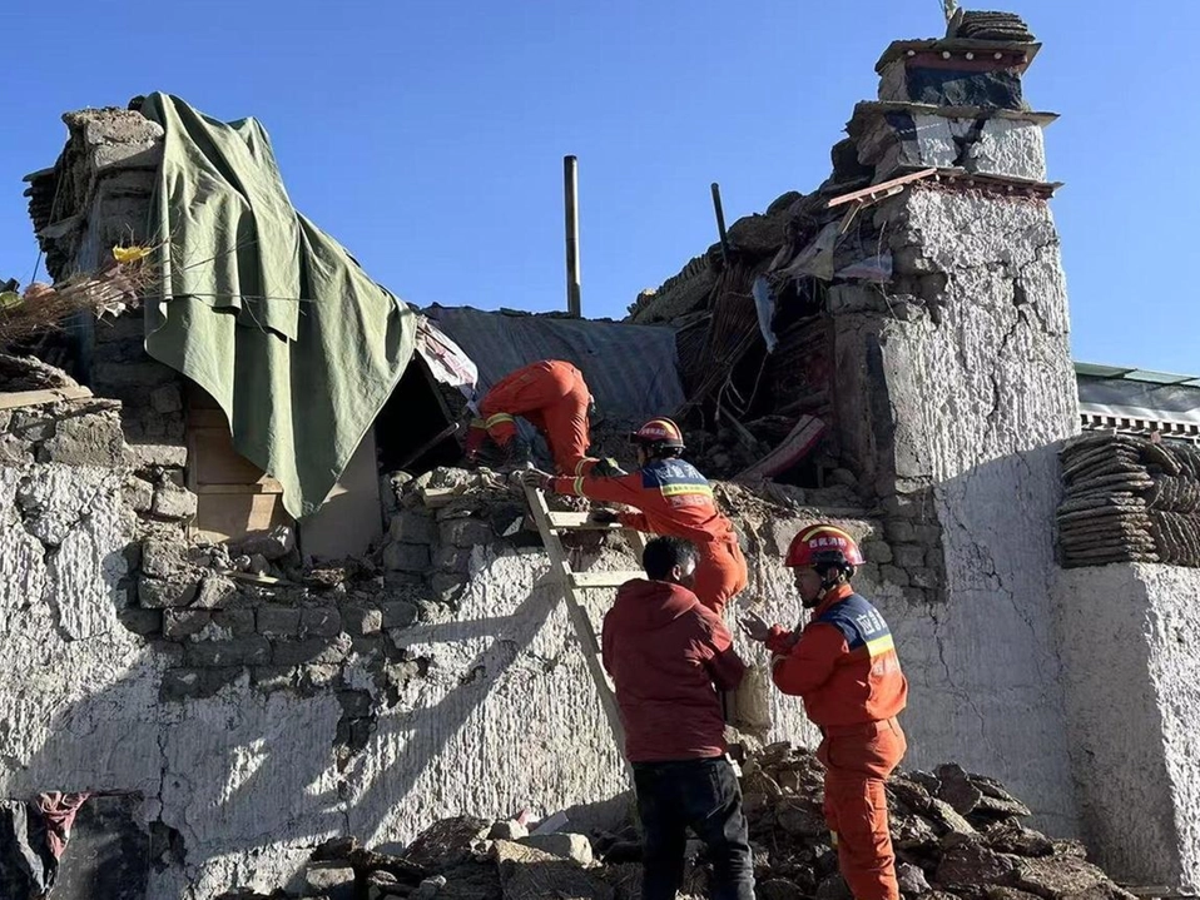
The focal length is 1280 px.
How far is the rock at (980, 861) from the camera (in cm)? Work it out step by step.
Opposite edges: (937, 864), (1016, 867)
True size: about 32.0 cm
Apparent size = sqrt((1016 - 937)^2 + (867 - 864)^2) = 79 px
Distance = focal length * true size / apparent size = 1280 * 32.0 / 79 = 518.5 cm
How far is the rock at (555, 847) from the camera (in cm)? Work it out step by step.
Opposite edges: (520, 838), (594, 863)
True size: about 33.4 cm
Apparent size = sqrt((594 - 520)^2 + (863 - 838)^2) = 78 px
Distance = focal length * true size / apparent size = 1280 * 33.4 / 78 = 548.1 cm
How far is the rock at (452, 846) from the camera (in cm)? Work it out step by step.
Opposite edges: (402, 856), (490, 823)
True size: about 41.5 cm
Apparent size = sqrt((490 - 402)^2 + (856 - 823)^2) = 94 px
Distance = focal length * true size / apparent size = 1280 * 41.5 / 94 = 565.1 cm
